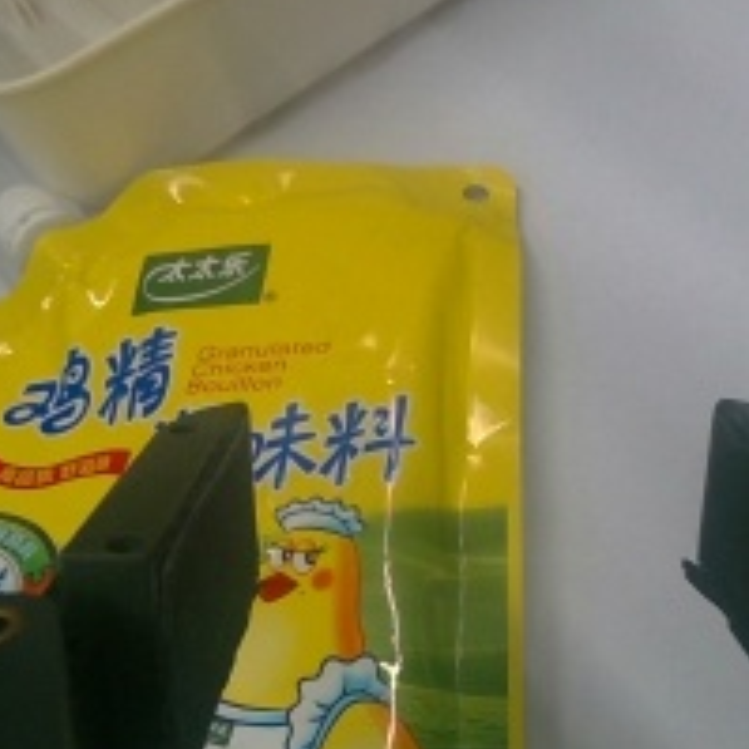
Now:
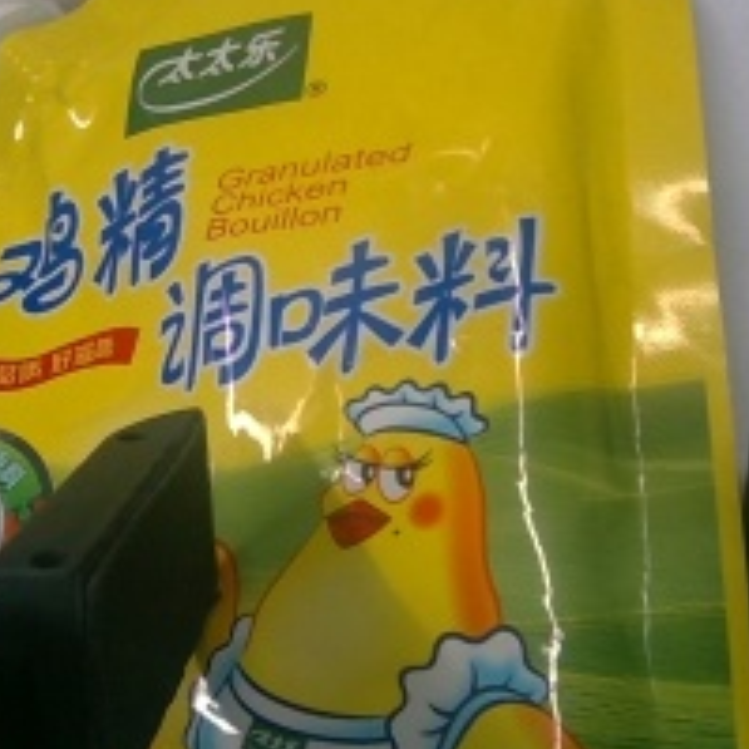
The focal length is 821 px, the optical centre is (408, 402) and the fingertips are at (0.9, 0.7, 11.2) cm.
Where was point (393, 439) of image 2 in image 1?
[304, 534]
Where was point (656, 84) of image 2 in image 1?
[493, 314]
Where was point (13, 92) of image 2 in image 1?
[45, 273]
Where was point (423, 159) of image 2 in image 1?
[337, 352]
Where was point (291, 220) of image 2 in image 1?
[247, 385]
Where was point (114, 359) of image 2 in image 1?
[110, 471]
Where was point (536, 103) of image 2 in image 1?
[414, 320]
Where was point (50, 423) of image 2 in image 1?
[59, 514]
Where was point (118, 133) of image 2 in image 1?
[126, 312]
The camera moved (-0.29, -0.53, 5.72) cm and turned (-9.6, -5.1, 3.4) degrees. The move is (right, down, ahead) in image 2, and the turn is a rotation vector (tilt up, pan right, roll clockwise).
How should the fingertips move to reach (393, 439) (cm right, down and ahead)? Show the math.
Same point in image 1: (304, 534)
Lens distortion: small
Corrected for the turn = (304, 534) rotated by (9.6, 5.1, -3.4) degrees = (382, 399)
Parallax in y = 399 − 439 = -40 px
Pixels from centre = 399 − 402 = -3 px
Depth = (focal length × move down − pixels from centre × move ahead) ÷ parallax = (821 × (-0.53) − (-3) × 5.72) ÷ (-40) = (-435.13 − (-17.16)) ÷ (-40) = -417.97 ÷ (-40) = 10.4 cm
Right of the camera = (x − centre x) × depth ÷ focal length = (393 − 408) × 10.4 ÷ 821 = -0.2 cm
Down from the camera = (y − centre y) × depth ÷ focal length = (439 − 402) × 10.4 ÷ 821 = 0.5 cm
From the fingertips = (right, down, depth) − fingertips = (-0.2, 0.5, 10.4) − (0.9, 0.7, 11.2) = (-1.1, -0.2, -0.8) cm
If I closed now, would that point be between the fingertips? yes
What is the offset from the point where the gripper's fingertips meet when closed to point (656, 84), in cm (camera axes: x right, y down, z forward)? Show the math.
Same point in image 1: (493, 314)
Lens distortion: small
Corrected for the turn = (493, 314) rotated by (9.6, 5.1, -3.4) degrees = (562, 161)
Parallax in x = 562 − 656 = -94 px
Pixels from centre = 562 − 408 = 154 px
Depth = (focal length × move right − pixels from centre × move ahead) ÷ parallax = (821 × (-0.29) − 154 × 5.72) ÷ (-94) = (-238.09 − 880.88) ÷ (-94) = -1118.97 ÷ (-94) = 11.9 cm
Right of the camera = (x − centre x) × depth ÷ focal length = (656 − 408) × 11.9 ÷ 821 = 3.6 cm
Down from the camera = (y − centre y) × depth ÷ focal length = (84 − 402) × 11.9 ÷ 821 = -4.6 cm
From the fingertips = (right, down, depth) − fingertips = (3.6, -4.6, 11.9) − (0.9, 0.7, 11.2) = (2.7, -5.3, 0.7) cm
If I closed now, would that point be between the fingertips? no
